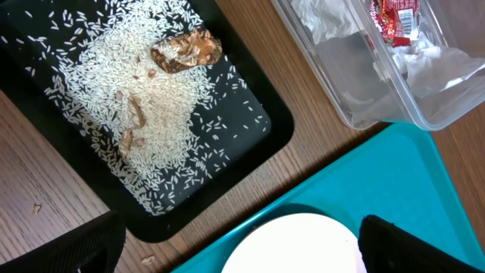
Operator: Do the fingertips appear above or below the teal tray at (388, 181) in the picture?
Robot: below
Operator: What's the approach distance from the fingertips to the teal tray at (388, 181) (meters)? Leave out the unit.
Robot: 0.189
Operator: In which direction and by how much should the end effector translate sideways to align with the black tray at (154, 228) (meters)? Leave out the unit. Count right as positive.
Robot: -0.087
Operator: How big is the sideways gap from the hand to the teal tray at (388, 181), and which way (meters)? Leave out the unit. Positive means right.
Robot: +0.188
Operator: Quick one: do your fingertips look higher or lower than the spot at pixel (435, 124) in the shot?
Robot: lower
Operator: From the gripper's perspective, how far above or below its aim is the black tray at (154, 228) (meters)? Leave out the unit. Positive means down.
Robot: +0.115
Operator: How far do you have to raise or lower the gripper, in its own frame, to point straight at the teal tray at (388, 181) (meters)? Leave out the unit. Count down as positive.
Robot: +0.119
